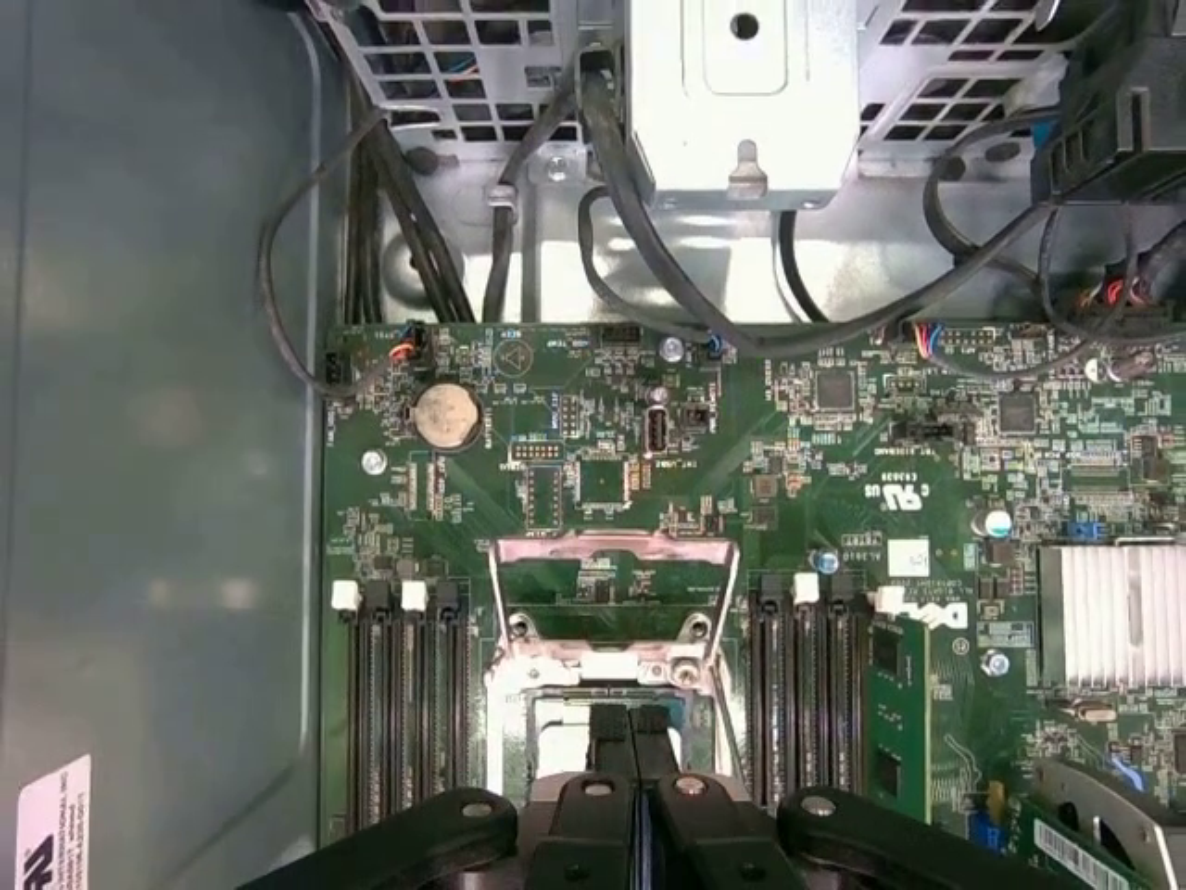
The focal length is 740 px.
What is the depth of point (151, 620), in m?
0.145
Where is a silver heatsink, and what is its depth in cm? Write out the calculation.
Pixel: (1114, 601)
Opposite edges: (1112, 547), (1112, 686)
Span in the image = 686 - 547 = 139 px
Physical span ≈ 4.1 cm
Distance from the camera = focal length * physical span / span in the image = 740 * 4.1 / 139 = 21.8 cm
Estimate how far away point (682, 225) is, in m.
0.250
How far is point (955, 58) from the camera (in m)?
0.196
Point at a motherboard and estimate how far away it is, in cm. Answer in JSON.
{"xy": [886, 575], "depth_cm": 23.0}
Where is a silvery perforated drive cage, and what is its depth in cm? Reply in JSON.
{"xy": [464, 73], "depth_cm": 20.4}
